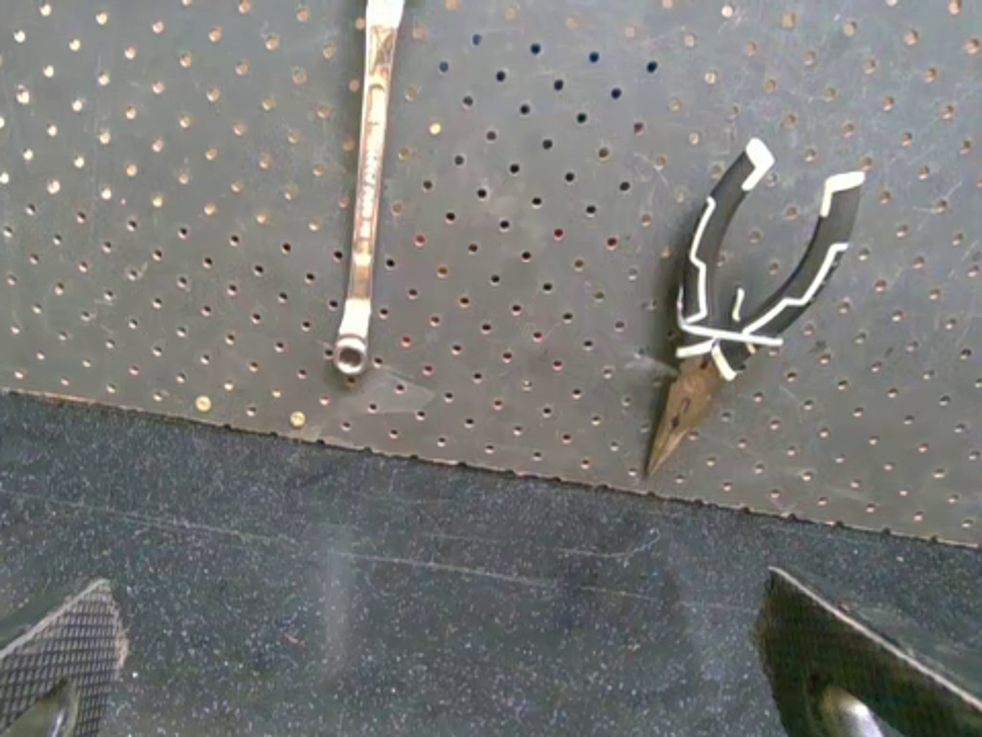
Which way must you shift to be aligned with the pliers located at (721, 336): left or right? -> Right.
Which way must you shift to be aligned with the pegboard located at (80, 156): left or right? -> Left.
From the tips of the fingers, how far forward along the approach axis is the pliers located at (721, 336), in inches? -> 8.1 in.
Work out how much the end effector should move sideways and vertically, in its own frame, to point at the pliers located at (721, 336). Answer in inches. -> Right by 4.7 in and down by 1.7 in.
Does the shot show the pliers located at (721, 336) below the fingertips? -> No.
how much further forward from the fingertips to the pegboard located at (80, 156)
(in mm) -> 250 mm.
